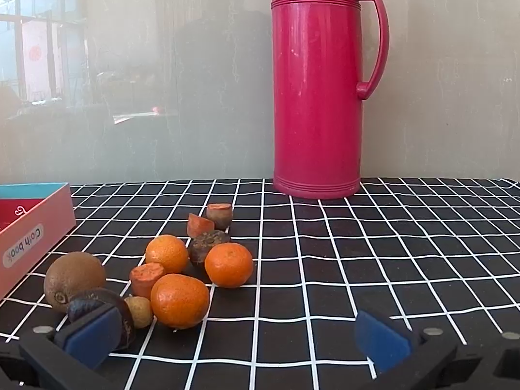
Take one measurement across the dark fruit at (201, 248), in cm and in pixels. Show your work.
Real span ≈ 3.8 cm
Edge pixels: (190, 258), (221, 231)
Span in pixels = √((221 - 190)² + (258 - 231)²) = 41 px
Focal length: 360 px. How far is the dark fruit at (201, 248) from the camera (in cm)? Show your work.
Distance from the camera = focal length · real span / span in pixels = 360 · 3.8 / 41 = 33.4 cm
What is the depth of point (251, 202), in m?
0.48
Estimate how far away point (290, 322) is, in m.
0.26
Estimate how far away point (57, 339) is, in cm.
8.7
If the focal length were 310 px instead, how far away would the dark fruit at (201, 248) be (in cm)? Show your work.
Distance from the camera = focal length · real span / span in pixels = 310 · 3.8 / 41 = 28.7 cm
